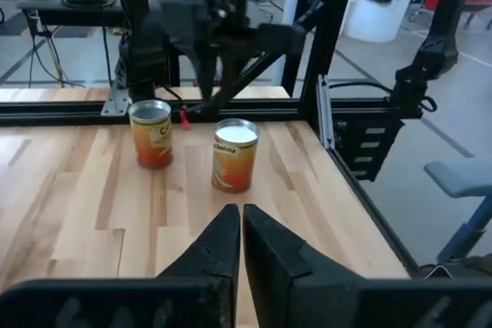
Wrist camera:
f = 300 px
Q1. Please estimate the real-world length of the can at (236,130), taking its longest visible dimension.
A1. roughly 11.4 cm

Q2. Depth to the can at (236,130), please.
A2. roughly 44.6 cm

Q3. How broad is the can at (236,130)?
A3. roughly 6.2 cm

